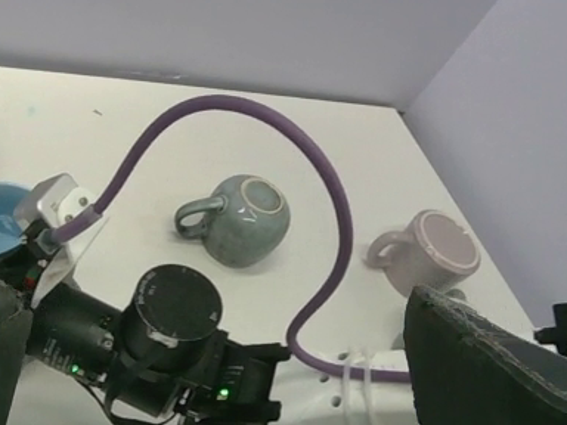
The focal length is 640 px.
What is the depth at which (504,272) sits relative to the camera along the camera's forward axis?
3.413 feet

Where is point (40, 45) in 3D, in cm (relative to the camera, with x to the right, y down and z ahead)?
(-30.9, -21.2, 79.0)

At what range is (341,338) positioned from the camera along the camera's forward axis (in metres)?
0.757

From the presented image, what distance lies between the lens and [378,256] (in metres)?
0.851

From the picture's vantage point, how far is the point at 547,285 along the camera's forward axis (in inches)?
38.64

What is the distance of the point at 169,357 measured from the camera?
0.388 metres

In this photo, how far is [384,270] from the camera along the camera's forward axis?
86.6 cm

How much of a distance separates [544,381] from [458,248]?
76.4 centimetres

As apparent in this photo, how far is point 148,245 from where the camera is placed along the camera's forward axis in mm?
703

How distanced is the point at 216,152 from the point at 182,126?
0.194 feet

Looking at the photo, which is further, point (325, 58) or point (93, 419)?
point (325, 58)

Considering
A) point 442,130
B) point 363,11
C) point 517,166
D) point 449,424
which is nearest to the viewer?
point 449,424

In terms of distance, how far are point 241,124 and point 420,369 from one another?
0.807m

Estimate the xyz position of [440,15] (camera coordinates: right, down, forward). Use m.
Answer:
(0.244, -0.309, 1.030)

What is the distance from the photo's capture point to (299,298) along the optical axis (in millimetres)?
762

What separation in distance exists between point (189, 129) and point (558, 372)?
797mm

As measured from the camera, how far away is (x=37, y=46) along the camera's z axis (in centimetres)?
78.9

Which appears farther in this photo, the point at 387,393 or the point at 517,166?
the point at 517,166

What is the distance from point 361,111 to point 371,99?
53 millimetres

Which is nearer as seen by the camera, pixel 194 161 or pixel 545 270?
pixel 194 161

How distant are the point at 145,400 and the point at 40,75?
0.523m

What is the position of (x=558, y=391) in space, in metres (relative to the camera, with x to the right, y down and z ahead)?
(0.036, 0.023, 0.086)

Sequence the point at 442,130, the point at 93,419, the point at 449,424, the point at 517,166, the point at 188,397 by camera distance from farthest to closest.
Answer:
the point at 442,130 > the point at 517,166 > the point at 93,419 > the point at 188,397 > the point at 449,424
